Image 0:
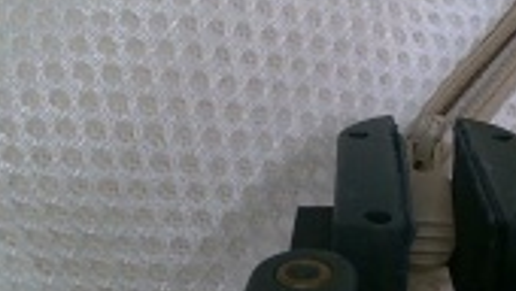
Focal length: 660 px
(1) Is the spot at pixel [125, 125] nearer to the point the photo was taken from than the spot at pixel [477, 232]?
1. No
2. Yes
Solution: 1
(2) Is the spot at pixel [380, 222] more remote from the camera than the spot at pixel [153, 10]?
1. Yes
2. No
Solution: 2
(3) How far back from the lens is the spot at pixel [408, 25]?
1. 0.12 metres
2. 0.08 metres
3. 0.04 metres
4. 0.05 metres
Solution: 1
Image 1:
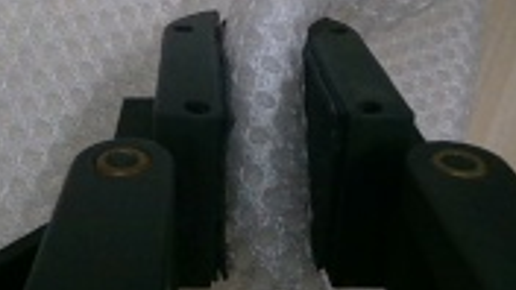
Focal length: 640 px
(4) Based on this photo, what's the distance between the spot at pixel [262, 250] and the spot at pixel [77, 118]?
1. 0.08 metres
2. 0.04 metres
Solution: 2
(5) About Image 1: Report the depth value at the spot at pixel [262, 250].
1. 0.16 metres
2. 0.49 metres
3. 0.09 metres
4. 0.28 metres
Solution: 3
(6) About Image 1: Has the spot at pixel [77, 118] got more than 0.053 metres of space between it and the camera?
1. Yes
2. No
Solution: 1
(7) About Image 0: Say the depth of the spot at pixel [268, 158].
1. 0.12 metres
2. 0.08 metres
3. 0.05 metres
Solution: 1
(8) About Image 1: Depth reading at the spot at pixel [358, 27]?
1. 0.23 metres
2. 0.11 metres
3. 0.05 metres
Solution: 2
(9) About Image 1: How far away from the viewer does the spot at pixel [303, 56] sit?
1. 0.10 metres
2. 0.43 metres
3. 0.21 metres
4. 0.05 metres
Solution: 1
